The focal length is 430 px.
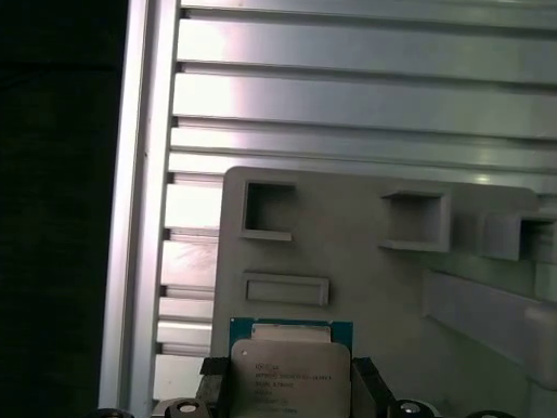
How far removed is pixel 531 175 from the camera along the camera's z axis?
12.11 inches

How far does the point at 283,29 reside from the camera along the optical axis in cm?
30.6

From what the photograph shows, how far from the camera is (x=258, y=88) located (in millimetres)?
305

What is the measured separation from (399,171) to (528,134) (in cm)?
9.5

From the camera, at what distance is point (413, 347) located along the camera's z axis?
0.969ft

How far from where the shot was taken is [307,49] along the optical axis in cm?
30.6

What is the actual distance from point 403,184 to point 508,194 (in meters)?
0.073

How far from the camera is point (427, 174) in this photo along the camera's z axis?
306 mm

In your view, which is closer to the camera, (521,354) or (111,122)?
(521,354)

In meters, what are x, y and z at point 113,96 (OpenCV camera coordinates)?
(-0.442, -0.300, 1.127)

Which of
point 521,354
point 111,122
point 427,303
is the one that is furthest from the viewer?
point 111,122

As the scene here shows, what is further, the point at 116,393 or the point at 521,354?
the point at 116,393

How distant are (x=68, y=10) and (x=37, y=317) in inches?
32.58

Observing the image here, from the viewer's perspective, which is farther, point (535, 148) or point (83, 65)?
point (83, 65)

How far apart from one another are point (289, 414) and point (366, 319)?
0.154 m

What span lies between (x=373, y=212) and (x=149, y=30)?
0.205m

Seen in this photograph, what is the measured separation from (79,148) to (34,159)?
0.413ft

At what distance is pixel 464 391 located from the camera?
0.296 meters

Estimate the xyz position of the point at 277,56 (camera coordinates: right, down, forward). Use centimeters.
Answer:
(0.0, -10.9, 30.6)

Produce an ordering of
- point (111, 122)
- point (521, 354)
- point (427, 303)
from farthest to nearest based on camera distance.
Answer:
point (111, 122) > point (427, 303) > point (521, 354)

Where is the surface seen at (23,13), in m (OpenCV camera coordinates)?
(-0.694, -0.532, 1.126)

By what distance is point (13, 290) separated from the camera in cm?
109.8

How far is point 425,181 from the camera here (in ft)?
0.989
